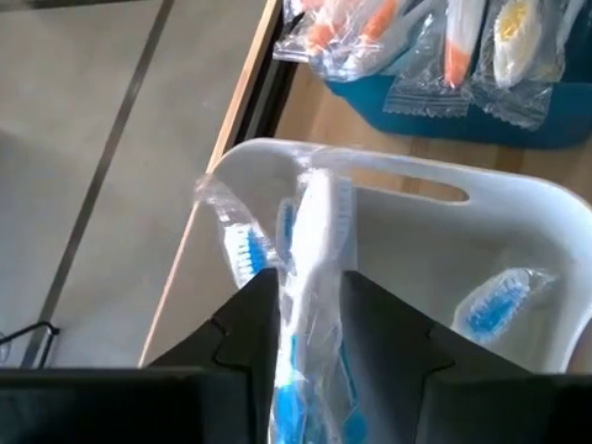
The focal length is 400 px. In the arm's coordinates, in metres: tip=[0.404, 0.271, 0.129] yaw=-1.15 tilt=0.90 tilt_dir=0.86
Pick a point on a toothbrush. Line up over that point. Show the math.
Toothbrush: pixel (517, 22)
Spot straight below the gripper: (312, 295)
Gap right in the picture ≈ 0.069 m
Gap up in the picture ≈ 0.083 m
Picture right, in the arm's axes = (cos(yaw), sin(yaw)) = (cos(-1.15), sin(-1.15)) = (0.408, -0.913)
Picture up, in the arm's axes = (-sin(yaw), cos(yaw)) = (0.913, 0.408)
Move = gap right * picture right + gap up * picture up = 0.069 * (0.408, -0.913) + 0.083 * (0.913, 0.408) = (0.104, -0.029) m
Goal = tip + move = (0.404, 0.271) + (0.104, -0.029) = (0.508, 0.242) m
Length of the move = sqrt(0.104^2 + (-0.029)^2) = 0.108 m
Lined up to begin with (within 0.02 m)? 0.108 >= 0.02, so no
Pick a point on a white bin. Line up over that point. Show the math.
White bin: pixel (435, 244)
Spot straight below the gripper: (312, 295)
Gap right in the picture ≈ 0.026 m
Gap up in the picture ≈ 0.039 m
Picture right, in the arm's axes = (cos(yaw), sin(yaw)) = (cos(-1.15), sin(-1.15)) = (0.408, -0.913)
Picture up, in the arm's axes = (-sin(yaw), cos(yaw)) = (0.913, 0.408)
Move = gap right * picture right + gap up * picture up = 0.026 * (0.408, -0.913) + 0.039 * (0.913, 0.408) = (0.046, -0.008) m
Goal = tip + move = (0.404, 0.271) + (0.046, -0.008) = (0.450, 0.263) m
Length of the move = sqrt(0.046^2 + (-0.008)^2) = 0.047 m
Lined up to begin with (within 0.02 m)? 0.047 >= 0.02, so no
